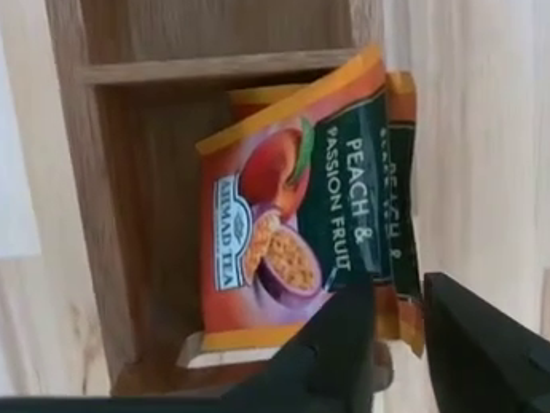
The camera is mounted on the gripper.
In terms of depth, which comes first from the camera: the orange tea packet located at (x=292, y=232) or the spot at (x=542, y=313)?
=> the orange tea packet located at (x=292, y=232)
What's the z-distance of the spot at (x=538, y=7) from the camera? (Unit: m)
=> 0.17 meters
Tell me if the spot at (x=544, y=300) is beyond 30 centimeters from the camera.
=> nope
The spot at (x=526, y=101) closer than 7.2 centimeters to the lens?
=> nope
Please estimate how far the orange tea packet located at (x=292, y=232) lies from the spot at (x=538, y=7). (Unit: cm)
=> 13 centimeters
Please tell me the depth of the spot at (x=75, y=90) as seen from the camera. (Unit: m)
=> 0.13 meters
